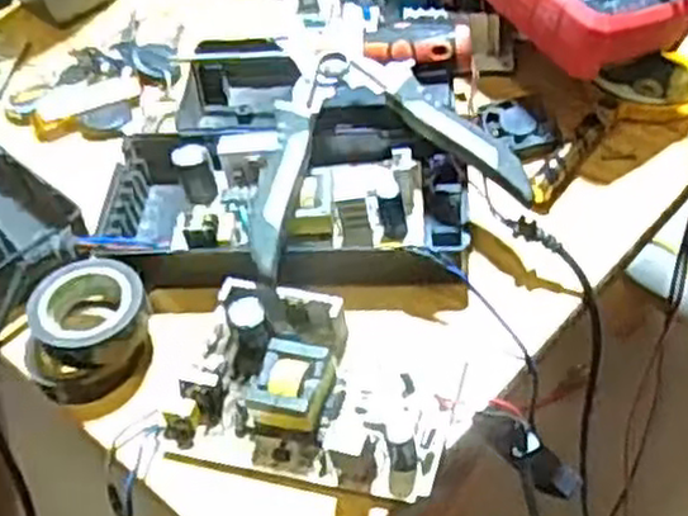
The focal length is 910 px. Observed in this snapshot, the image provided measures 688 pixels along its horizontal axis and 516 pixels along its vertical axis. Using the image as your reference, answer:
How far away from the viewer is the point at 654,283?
1.06m

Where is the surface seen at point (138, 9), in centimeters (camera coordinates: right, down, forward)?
(-12.9, -15.8, 60.5)

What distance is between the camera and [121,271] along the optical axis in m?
0.43

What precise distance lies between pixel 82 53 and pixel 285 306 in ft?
0.74

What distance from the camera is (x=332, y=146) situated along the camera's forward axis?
1.627 feet

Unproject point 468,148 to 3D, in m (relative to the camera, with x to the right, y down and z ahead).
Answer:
(0.060, -0.053, 0.437)

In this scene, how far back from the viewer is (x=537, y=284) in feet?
1.45

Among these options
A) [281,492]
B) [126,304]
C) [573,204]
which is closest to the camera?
[281,492]

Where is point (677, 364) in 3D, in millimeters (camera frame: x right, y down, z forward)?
(380, 122, 997)

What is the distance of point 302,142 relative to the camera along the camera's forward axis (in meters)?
0.45

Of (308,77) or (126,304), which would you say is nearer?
(126,304)

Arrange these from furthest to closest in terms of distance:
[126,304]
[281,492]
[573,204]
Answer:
1. [573,204]
2. [126,304]
3. [281,492]

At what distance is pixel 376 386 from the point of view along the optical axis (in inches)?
16.06

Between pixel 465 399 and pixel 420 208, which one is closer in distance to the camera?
pixel 465 399

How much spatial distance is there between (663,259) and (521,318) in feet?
2.27

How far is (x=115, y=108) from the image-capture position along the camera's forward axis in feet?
1.81

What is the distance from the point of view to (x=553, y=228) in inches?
18.20

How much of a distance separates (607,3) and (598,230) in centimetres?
11.6

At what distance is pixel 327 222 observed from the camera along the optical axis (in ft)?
1.47

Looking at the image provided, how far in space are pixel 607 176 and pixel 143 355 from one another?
0.26 meters

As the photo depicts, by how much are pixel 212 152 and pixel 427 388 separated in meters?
0.17

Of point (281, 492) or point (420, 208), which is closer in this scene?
point (281, 492)

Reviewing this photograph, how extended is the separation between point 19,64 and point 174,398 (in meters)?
0.28
